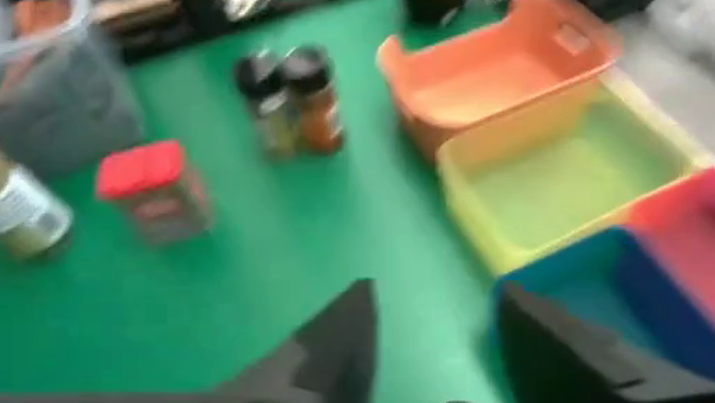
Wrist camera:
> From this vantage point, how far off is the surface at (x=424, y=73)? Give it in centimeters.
It's 50.0 centimeters away.
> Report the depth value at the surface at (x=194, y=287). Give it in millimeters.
413 millimeters from the camera.
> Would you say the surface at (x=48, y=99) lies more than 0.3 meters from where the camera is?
Yes.
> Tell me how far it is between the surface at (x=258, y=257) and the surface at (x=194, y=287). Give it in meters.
My estimate is 0.061 meters.
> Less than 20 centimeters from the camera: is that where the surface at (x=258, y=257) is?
No.
